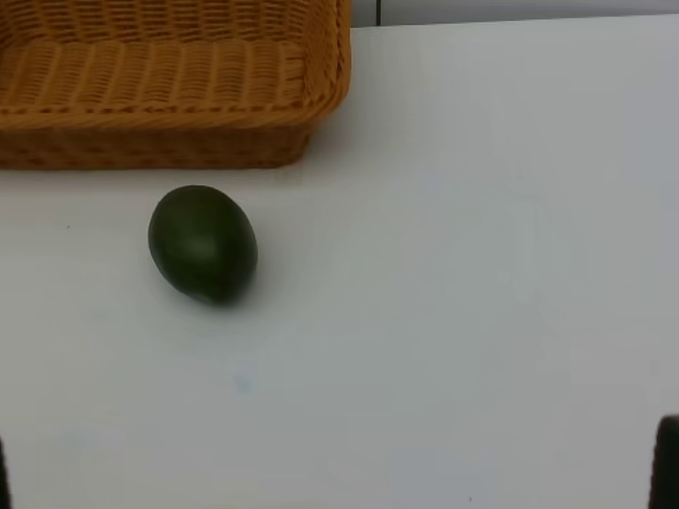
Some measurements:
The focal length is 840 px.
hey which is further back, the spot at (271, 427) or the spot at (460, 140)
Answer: the spot at (460, 140)
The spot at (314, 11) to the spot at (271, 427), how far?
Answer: 37.9 centimetres
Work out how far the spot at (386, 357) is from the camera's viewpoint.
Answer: 46.7 centimetres
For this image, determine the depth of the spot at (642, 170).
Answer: 57.2 centimetres
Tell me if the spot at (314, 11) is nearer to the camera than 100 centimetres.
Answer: yes
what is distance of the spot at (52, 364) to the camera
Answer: 46.8 centimetres
